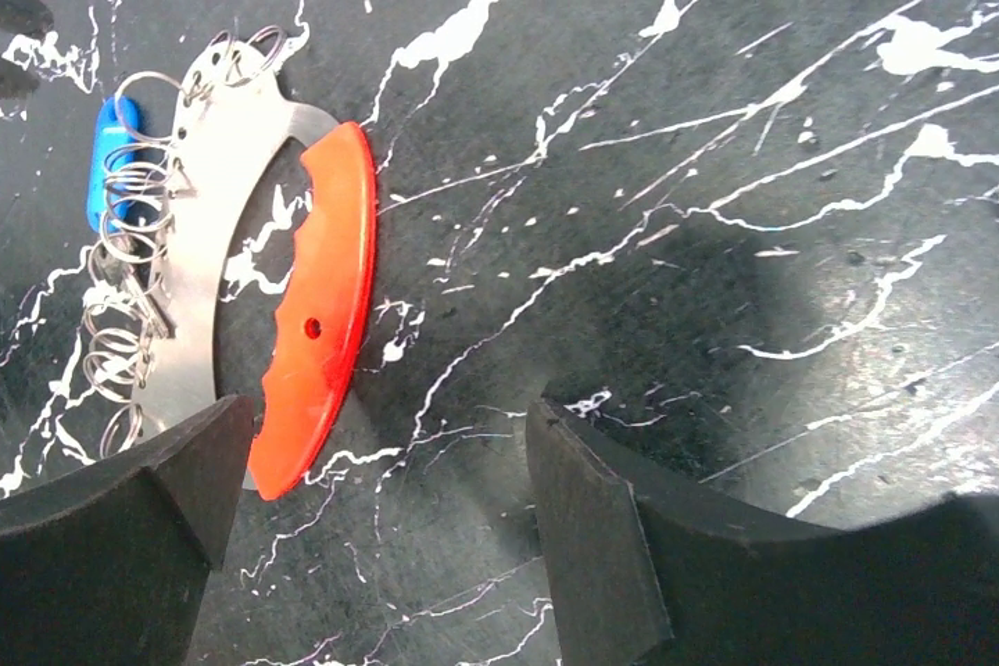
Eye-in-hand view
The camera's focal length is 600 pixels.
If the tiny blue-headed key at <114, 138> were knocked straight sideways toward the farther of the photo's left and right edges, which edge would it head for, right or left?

Right.

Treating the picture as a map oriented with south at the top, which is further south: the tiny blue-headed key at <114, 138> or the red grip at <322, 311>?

The tiny blue-headed key.

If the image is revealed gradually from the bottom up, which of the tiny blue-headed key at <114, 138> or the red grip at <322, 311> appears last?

The tiny blue-headed key.

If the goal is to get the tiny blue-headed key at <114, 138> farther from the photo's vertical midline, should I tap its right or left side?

Right.

